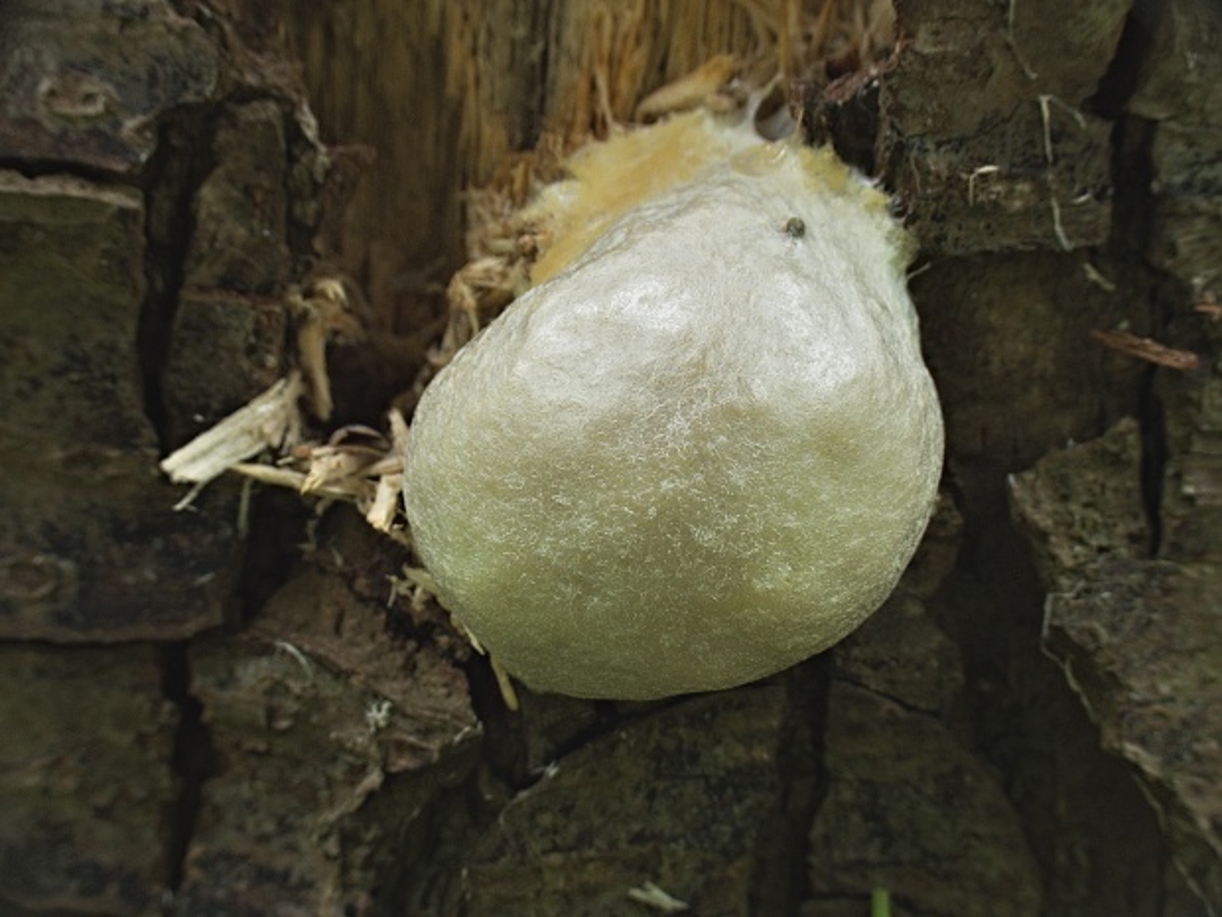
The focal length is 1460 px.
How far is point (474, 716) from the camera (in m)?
0.179
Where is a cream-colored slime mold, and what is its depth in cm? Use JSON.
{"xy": [684, 423], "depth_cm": 14.7}
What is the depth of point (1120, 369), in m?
0.176
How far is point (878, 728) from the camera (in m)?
0.187
